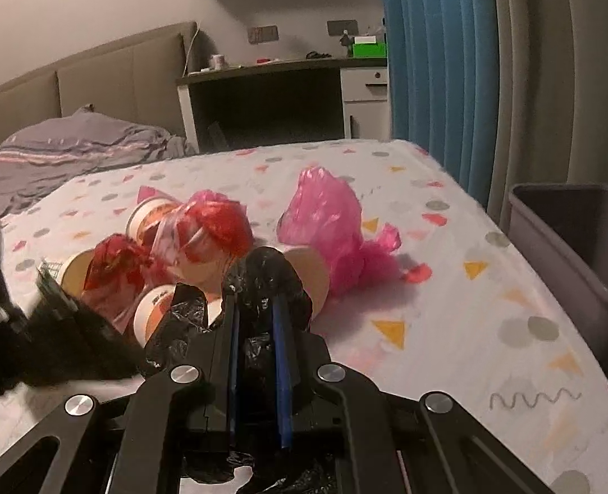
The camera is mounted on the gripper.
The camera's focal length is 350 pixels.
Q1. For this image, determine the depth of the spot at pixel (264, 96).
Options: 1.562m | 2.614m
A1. 1.562m

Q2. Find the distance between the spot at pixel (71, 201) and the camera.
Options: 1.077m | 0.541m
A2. 0.541m

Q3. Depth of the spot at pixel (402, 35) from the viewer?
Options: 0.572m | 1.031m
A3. 1.031m

